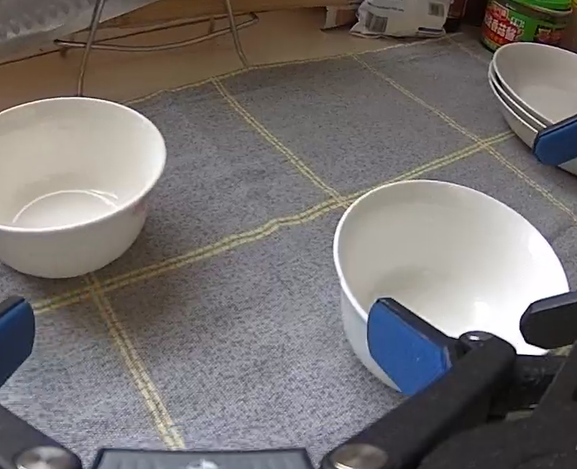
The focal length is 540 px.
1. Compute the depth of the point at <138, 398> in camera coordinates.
About 8.6 inches
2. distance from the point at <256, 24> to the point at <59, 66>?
About 8.1 inches
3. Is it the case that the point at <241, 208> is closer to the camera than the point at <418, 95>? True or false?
True
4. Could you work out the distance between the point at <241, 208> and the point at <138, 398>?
About 5.2 inches
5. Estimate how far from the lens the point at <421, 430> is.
About 2.8 inches
